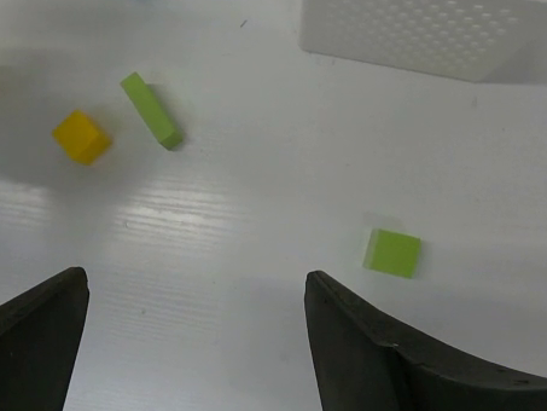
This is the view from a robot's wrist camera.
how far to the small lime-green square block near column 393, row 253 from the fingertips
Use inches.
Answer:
Roughly 6.9 inches.
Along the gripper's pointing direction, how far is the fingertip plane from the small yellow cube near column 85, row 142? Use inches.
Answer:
Roughly 6.3 inches ahead of the tips.
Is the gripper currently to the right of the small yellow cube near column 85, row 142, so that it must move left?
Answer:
Yes.
